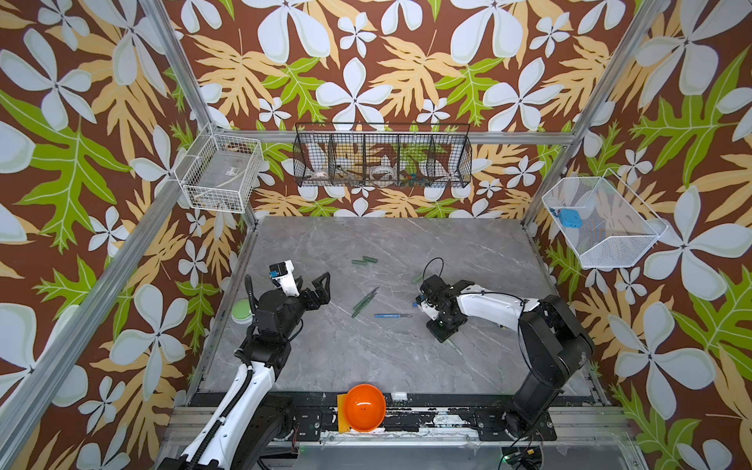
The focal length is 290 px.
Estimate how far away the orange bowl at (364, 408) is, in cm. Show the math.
Real span ≈ 11.2 cm
Edge pixels: (348, 424), (380, 392)
Span in pixels = √((380 − 348)² + (424 − 392)²) = 45 px
Depth = focal length × real span / span in pixels = 290 × 11.2 / 45 = 72.2 cm
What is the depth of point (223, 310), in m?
1.02
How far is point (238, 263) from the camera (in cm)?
115.1
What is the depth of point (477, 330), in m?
0.93
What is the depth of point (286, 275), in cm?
69.3
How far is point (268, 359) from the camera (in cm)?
56.8
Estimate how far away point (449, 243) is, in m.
1.18
